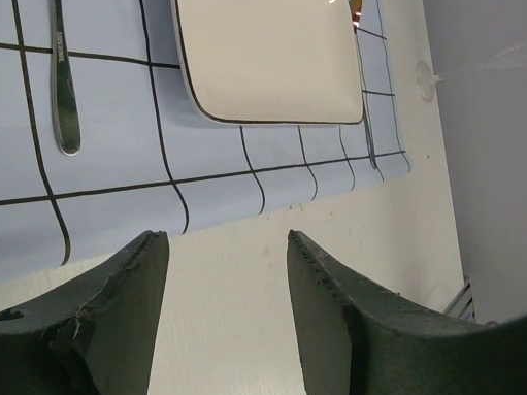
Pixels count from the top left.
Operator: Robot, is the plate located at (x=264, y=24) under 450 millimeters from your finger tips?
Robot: Yes.
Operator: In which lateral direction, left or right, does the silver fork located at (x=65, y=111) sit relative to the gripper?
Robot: left
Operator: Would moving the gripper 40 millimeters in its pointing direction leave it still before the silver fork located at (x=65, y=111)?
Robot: Yes.
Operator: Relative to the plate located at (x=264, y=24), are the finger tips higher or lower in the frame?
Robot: Lower.
